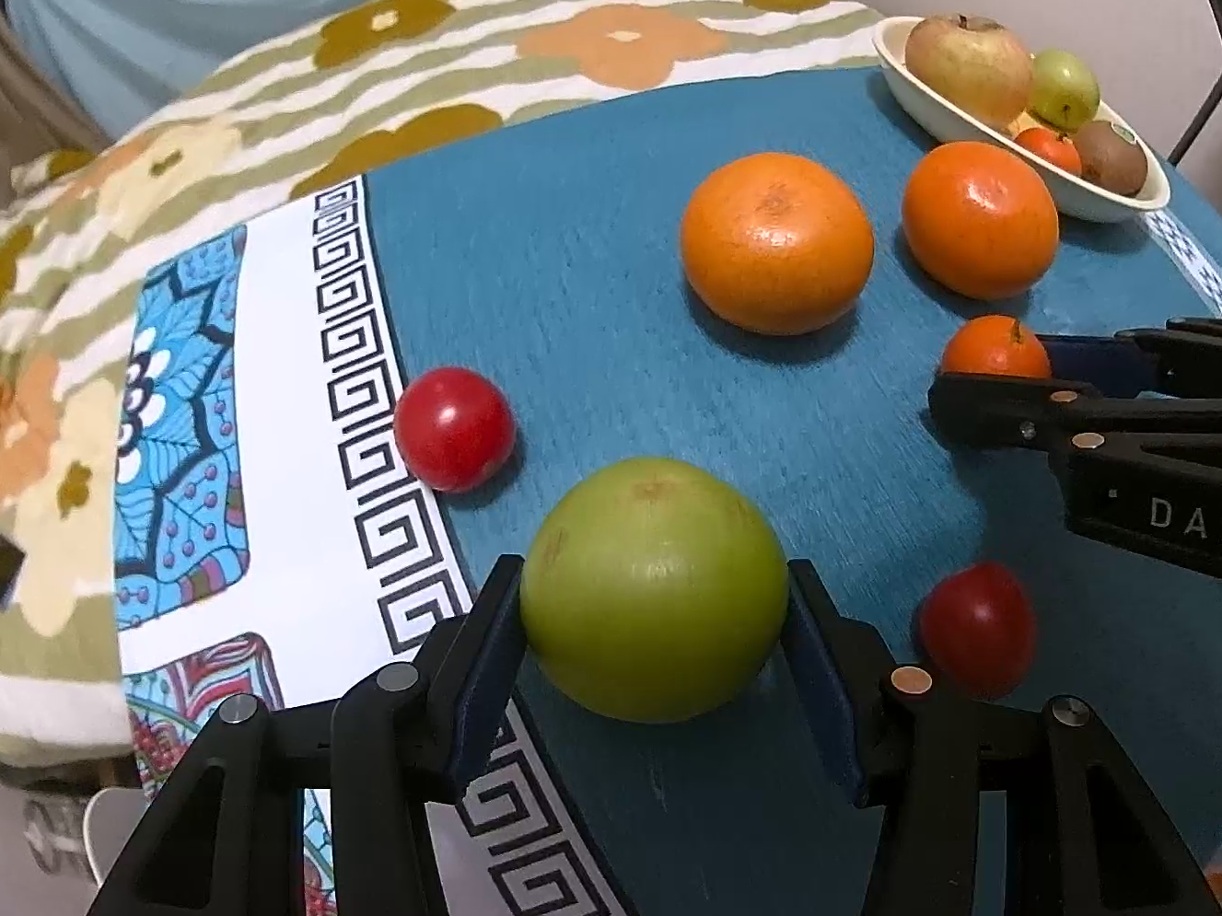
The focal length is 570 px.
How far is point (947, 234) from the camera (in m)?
0.165
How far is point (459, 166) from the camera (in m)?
0.224
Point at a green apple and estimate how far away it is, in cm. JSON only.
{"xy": [654, 590], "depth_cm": 8.8}
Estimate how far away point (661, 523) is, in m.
0.094
